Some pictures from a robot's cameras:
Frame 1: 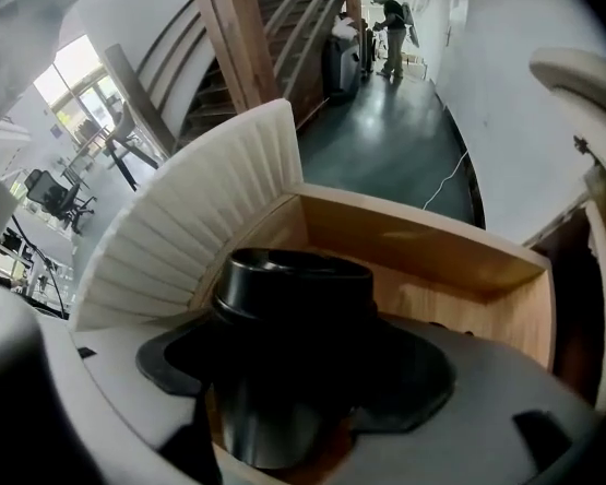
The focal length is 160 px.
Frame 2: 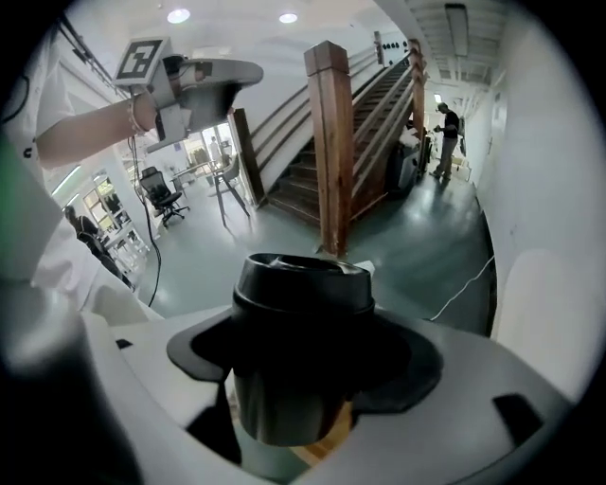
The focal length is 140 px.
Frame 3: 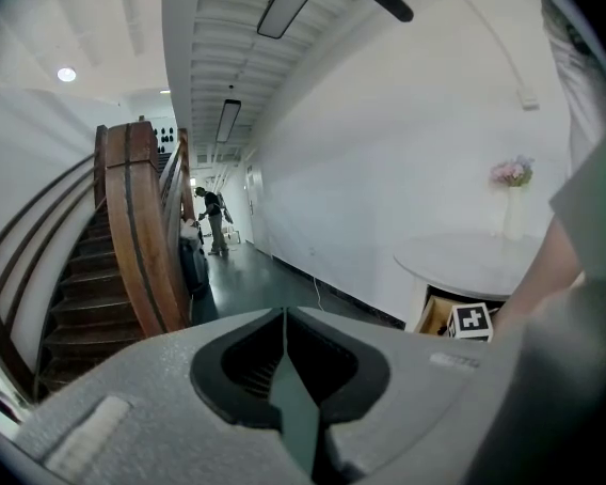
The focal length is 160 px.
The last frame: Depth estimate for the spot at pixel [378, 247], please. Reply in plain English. The estimated depth of the spot at pixel [378, 247] from the camera is 1.143 meters.
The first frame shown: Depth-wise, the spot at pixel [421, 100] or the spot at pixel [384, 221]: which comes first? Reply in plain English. From the camera's viewpoint, the closer of the spot at pixel [421, 100] and the spot at pixel [384, 221] is the spot at pixel [384, 221].
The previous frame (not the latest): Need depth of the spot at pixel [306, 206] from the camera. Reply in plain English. The depth of the spot at pixel [306, 206] is 1.572 meters.
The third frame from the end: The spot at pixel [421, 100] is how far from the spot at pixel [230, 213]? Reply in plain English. The vector from the spot at pixel [230, 213] to the spot at pixel [421, 100] has a length of 2.967 meters.
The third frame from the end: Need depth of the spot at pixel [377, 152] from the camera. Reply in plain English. The camera is separated from the spot at pixel [377, 152] by 1.102 meters.
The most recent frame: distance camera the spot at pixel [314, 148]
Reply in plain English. Relative to the camera, the spot at pixel [314, 148] sits at a depth of 1.415 meters.
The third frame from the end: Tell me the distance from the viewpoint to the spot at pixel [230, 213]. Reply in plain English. From the lens, the spot at pixel [230, 213] is about 0.110 meters away.
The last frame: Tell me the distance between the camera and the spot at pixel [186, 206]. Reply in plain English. The photo places the spot at pixel [186, 206] at a depth of 1.995 meters.
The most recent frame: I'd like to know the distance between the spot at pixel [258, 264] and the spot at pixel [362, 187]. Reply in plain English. Between the spot at pixel [258, 264] and the spot at pixel [362, 187], the distance is 2.221 meters.
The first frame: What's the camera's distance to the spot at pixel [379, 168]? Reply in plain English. The photo places the spot at pixel [379, 168] at a depth of 1.031 meters.
